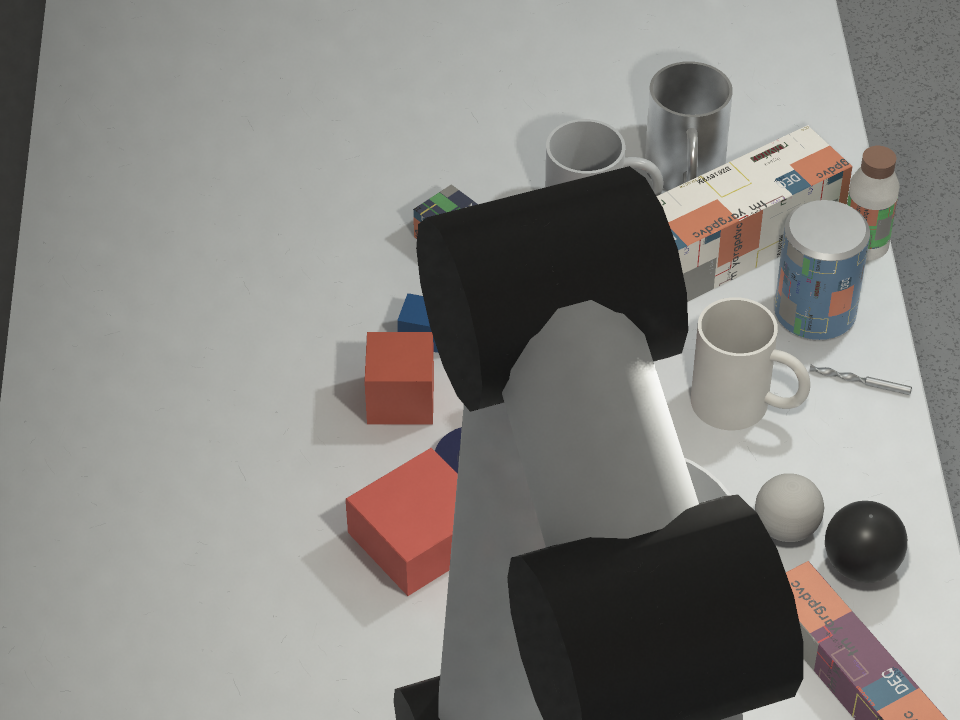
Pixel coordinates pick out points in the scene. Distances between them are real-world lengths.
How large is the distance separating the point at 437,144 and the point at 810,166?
1.207ft

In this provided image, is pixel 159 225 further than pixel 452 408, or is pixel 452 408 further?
pixel 159 225

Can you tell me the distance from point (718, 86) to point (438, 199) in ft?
0.938

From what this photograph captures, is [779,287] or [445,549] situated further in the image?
[779,287]

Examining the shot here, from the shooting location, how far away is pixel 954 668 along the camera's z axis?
1906 mm

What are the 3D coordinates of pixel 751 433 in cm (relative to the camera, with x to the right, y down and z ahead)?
(23.4, 6.3, 206.9)

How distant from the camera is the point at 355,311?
216.6cm

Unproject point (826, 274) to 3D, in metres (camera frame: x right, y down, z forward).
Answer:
(0.299, -0.074, 2.073)

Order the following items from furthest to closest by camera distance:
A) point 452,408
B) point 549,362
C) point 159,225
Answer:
point 159,225 > point 452,408 > point 549,362

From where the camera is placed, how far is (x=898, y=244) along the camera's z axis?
10.849ft

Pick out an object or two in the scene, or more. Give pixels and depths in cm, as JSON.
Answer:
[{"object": "ball", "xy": [866, 541], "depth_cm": 191.6}]

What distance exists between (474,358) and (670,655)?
0.629 ft

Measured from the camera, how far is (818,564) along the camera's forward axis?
1975 millimetres

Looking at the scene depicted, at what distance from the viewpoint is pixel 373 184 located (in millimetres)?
2276

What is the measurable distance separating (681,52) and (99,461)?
74.6cm

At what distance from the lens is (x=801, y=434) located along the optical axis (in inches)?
81.42

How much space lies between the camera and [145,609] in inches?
76.65

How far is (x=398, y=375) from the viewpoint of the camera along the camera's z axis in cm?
203.9
